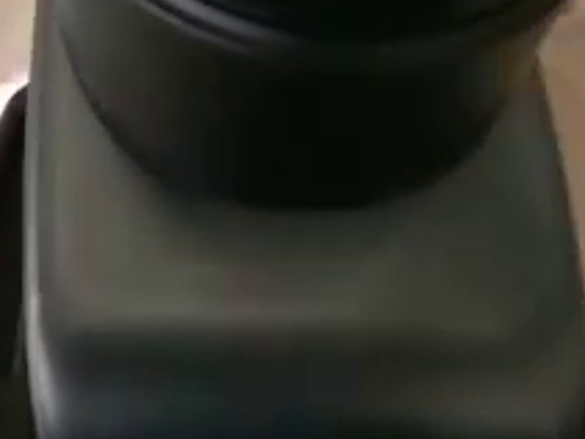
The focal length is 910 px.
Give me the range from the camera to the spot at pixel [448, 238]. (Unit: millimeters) Approximately 74 millimeters.
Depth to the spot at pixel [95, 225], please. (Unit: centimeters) Approximately 6.8 centimeters.
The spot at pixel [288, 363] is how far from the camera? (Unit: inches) Approximately 2.7 inches.
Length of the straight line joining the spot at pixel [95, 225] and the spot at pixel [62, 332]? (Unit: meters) Approximately 0.009 meters.
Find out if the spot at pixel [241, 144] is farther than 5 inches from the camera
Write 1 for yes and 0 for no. 0
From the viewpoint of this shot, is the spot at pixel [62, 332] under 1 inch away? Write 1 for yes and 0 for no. 0
